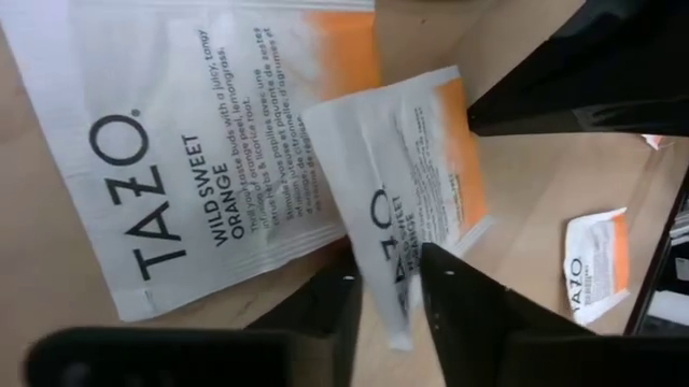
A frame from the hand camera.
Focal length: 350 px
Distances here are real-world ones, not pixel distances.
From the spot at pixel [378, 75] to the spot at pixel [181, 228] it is 0.069 m.
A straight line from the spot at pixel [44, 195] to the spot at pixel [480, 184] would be 0.132 m long.
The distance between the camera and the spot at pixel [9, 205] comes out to 0.060 m.
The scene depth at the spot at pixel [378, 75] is 0.104 m.
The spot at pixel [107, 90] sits 0.066 m from the camera.
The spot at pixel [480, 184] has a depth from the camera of 0.139 m.
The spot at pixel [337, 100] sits 0.093 m from the camera.
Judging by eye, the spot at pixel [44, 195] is 0.062 m from the camera.
